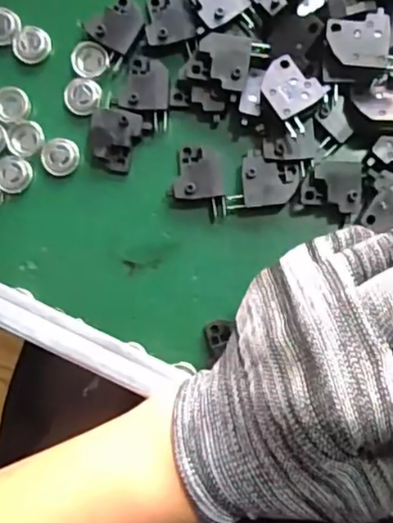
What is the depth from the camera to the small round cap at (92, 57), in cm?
29.3
